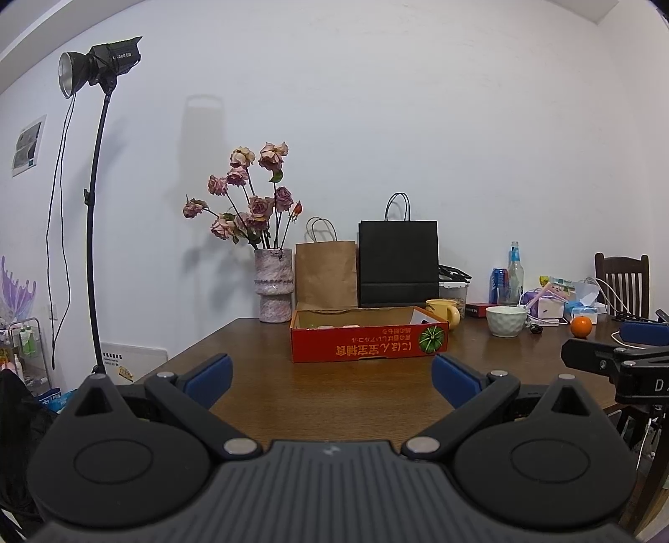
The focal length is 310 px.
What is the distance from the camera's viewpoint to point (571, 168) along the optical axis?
1.024 m

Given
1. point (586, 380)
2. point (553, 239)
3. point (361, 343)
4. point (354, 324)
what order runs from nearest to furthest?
point (586, 380) < point (361, 343) < point (354, 324) < point (553, 239)

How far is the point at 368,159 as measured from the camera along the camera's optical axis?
106.7cm

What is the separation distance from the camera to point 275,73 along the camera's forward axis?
105.4 cm

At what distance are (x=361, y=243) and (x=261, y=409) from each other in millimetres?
680

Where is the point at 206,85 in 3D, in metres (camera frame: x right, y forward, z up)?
(-0.539, 1.066, 0.822)

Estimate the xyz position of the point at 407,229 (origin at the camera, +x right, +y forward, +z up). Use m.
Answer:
(0.237, 0.974, 0.158)

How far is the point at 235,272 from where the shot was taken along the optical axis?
1115mm

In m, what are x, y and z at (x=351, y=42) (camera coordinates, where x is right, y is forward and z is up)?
(0.078, 1.033, 0.989)

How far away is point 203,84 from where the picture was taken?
3.497ft

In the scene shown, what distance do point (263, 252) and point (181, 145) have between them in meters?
0.619

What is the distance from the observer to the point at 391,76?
103.9cm

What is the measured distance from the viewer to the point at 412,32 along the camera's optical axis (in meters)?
1.018

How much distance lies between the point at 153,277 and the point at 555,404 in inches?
52.19

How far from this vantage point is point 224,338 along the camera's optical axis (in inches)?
31.31

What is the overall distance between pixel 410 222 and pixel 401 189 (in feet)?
0.553

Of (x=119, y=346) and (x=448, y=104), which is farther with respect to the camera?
(x=119, y=346)

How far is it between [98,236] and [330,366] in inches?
49.32

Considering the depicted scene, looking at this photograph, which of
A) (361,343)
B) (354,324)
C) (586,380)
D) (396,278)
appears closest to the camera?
(586,380)

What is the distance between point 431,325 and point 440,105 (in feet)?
2.983

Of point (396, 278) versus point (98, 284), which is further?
point (98, 284)

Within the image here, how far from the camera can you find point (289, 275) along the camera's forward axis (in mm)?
1017

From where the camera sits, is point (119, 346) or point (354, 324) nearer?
point (354, 324)
